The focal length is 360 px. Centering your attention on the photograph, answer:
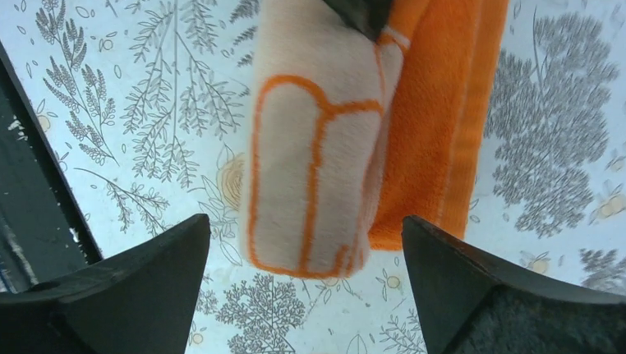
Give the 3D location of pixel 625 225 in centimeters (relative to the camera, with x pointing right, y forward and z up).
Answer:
(19.6, 22.4, -3.0)

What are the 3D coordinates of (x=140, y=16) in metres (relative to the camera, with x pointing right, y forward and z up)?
(-0.103, 0.211, 0.096)

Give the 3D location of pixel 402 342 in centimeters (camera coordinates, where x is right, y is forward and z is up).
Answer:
(6.1, 24.1, -11.3)

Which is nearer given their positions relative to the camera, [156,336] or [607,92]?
[156,336]

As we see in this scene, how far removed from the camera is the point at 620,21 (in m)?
0.21

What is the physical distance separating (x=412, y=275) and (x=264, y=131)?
0.274 ft

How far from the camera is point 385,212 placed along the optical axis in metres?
0.20

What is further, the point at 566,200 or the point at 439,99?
the point at 566,200

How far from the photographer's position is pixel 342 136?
0.495 feet

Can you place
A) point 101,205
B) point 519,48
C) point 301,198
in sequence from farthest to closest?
point 101,205
point 519,48
point 301,198

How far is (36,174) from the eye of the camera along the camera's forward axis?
0.23 m

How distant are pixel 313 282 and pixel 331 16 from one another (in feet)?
0.53

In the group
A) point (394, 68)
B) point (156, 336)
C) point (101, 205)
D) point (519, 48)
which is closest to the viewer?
point (156, 336)

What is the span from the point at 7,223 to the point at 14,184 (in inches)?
1.11

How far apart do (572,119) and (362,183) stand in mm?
150

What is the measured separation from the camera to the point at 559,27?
0.679ft

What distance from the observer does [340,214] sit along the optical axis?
15.2cm

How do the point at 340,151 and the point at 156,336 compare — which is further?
the point at 340,151

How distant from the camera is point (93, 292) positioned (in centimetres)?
6.9

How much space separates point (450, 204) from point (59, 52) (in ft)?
0.82

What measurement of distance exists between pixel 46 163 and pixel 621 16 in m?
0.36

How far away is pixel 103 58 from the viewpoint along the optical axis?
0.22 meters

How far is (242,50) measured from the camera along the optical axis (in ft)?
0.70
